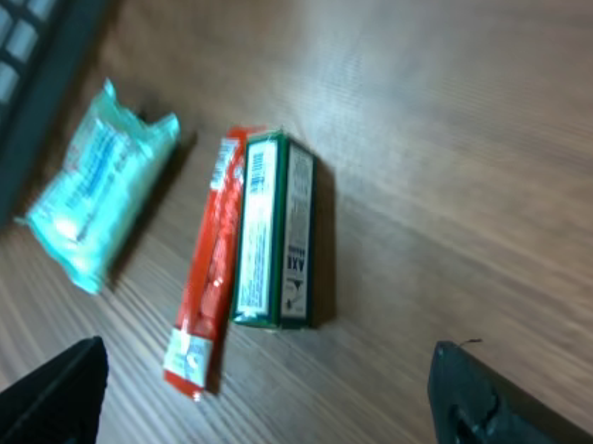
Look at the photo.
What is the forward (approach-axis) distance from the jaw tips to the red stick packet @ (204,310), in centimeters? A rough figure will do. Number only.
13
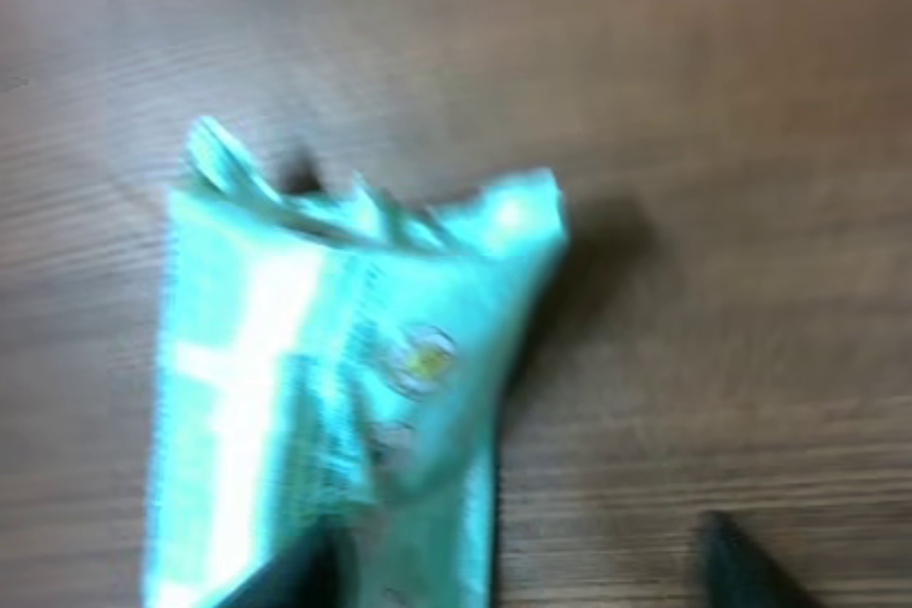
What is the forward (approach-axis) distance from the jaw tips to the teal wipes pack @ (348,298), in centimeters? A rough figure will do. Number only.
4
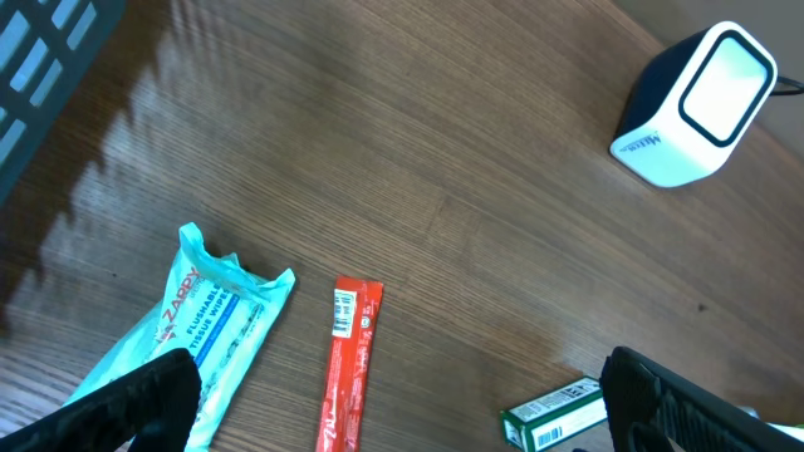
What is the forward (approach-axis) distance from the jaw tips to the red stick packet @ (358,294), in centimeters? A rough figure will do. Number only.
17
